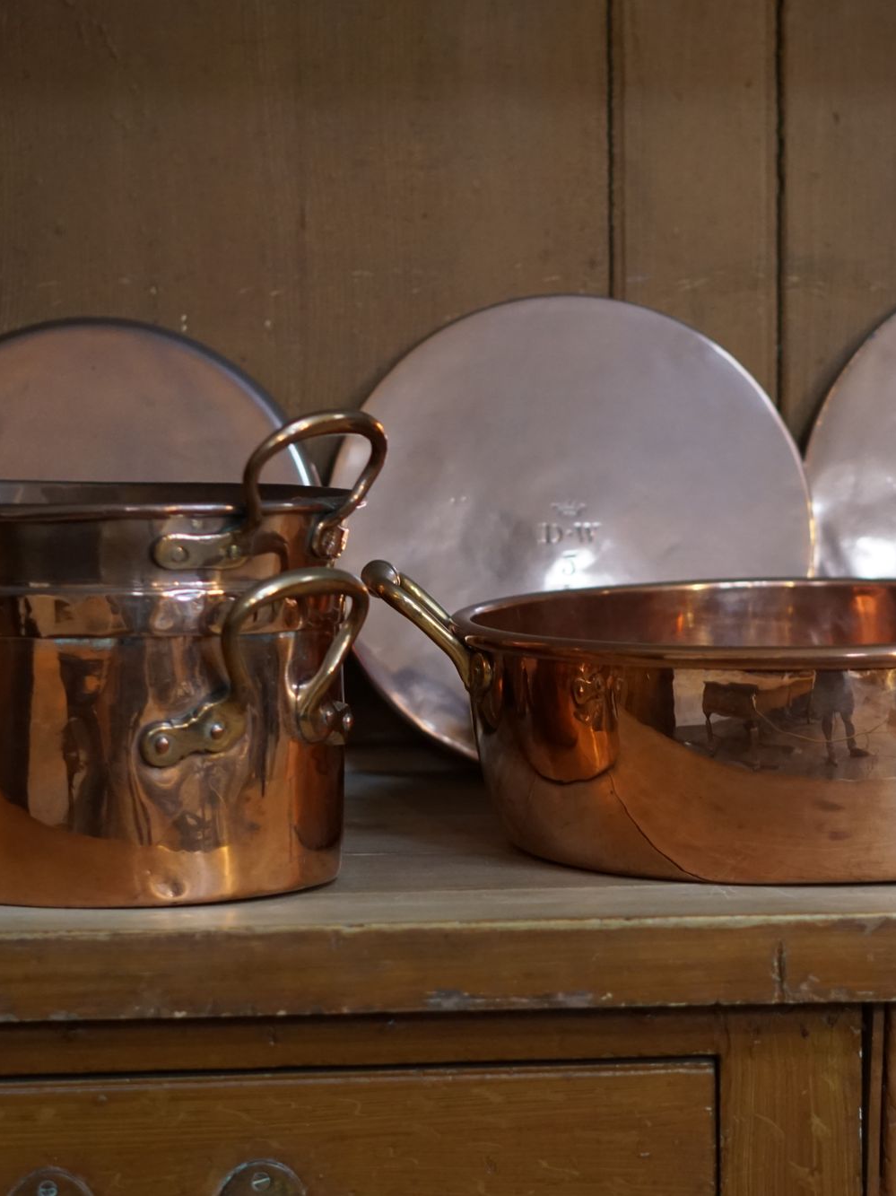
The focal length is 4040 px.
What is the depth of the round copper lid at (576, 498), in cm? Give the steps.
Endpoints: (355, 655), (784, 422)
True size ≈ 25.3 cm
Size in pixels = √((784 − 355)² + (655 − 422)²) = 488 px
Depth = focal length × true size / size in pixels = 4040 × 25.3 / 488 = 209.5 cm
